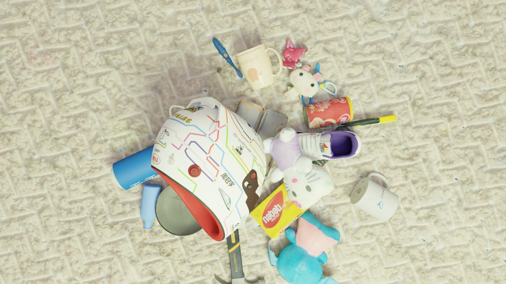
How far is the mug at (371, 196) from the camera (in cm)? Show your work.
Opposite edges: (355, 184), (397, 209)
True span ~ 13.3 cm
Apparent span = sqrt((397 - 355)**2 + (209 - 184)**2) = 49 px
Focal length ~ 360 px
Distance = focal length * true span / apparent span = 360 * 13.3 / 49 = 97.7 cm
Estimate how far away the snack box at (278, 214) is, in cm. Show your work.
Opposite edges: (251, 215), (284, 185)
True span ~ 12.2 cm
Apparent span = sqrt((284 - 251)**2 + (215 - 185)**2) = 45 px
Distance = focal length * true span / apparent span = 360 * 12.2 / 45 = 97.6 cm
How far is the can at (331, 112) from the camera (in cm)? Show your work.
Opposite edges: (304, 117), (352, 108)
True span ~ 13.2 cm
Apparent span = sqrt((352 - 304)**2 + (117 - 108)**2) = 49 px
Distance = focal length * true span / apparent span = 360 * 13.2 / 49 = 97.0 cm
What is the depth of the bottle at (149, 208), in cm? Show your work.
Opposite edges: (153, 183), (146, 233)
True span ~ 13.4 cm
Apparent span = sqrt((153 - 146)**2 + (233 - 183)**2) = 50 px
Distance = focal length * true span / apparent span = 360 * 13.4 / 50 = 96.5 cm
